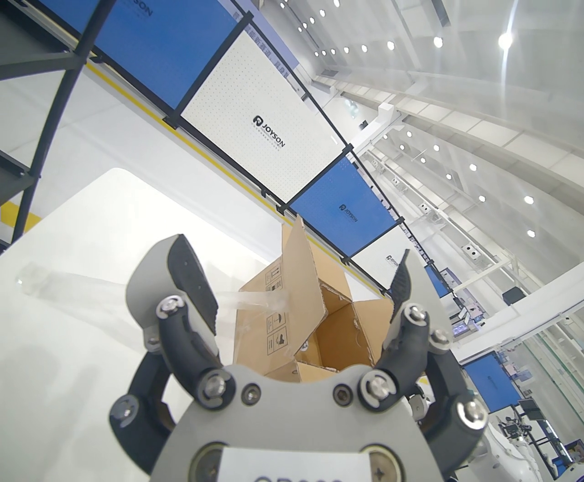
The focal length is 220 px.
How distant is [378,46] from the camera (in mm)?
5657

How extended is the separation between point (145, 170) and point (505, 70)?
21.825 feet

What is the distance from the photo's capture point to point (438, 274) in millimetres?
4090

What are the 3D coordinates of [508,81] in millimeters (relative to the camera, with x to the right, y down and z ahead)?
(4431, -3373, 4054)

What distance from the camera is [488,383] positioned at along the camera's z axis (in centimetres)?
460.5

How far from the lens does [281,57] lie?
188.1 cm

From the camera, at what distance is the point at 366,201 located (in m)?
2.907

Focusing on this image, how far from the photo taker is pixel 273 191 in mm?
2669

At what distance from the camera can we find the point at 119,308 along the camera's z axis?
1.100 ft

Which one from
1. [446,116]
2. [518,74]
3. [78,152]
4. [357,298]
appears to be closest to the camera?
[78,152]

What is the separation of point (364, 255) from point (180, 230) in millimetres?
3330

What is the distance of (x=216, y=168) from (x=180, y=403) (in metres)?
2.236

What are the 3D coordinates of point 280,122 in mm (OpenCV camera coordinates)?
(-166, -1210, 2186)

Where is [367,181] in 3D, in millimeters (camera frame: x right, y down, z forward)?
(883, -754, 2740)

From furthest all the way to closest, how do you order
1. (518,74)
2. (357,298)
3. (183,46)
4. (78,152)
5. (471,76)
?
(471,76)
(518,74)
(357,298)
(183,46)
(78,152)

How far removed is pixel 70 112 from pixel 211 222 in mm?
1084

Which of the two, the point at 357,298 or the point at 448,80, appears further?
the point at 448,80

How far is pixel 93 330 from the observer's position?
0.293 meters

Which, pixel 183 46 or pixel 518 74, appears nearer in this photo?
pixel 183 46

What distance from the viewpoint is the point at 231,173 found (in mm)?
2381

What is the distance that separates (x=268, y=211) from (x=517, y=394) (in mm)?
6625

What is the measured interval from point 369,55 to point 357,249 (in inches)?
247.64

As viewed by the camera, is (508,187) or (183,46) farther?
(508,187)
